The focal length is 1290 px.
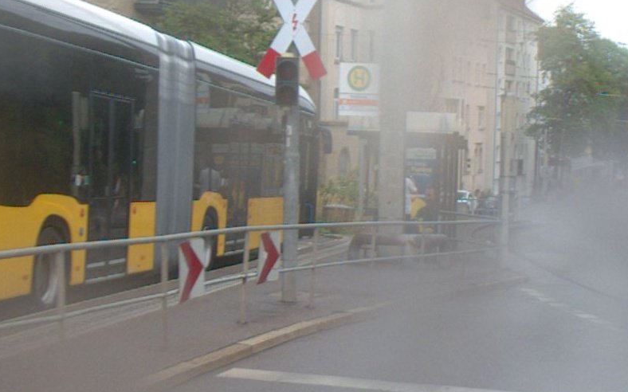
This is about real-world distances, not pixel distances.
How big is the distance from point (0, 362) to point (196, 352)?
6.45ft

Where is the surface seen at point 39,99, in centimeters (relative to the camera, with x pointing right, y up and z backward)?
(-336, 112, -1579)

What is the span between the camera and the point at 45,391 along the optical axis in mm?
8618

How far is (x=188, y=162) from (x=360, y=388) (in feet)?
27.1

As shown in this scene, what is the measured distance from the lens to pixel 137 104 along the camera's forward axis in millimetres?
15759

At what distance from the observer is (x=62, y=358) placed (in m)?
9.99

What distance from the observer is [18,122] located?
1590 cm

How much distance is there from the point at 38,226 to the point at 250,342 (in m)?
2.65

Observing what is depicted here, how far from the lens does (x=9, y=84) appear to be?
15692 mm

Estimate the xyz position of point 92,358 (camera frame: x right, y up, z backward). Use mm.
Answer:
(-1779, -1240, -10373)

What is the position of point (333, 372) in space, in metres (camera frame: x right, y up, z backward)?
(0.16, -1.43, -10.94)

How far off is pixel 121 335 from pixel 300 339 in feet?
6.34

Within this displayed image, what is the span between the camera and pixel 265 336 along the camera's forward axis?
12216 millimetres

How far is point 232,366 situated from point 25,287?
2.81 m

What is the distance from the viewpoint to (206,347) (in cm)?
1130

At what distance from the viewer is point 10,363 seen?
969cm

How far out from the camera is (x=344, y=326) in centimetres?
1422

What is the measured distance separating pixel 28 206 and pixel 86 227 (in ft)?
5.59
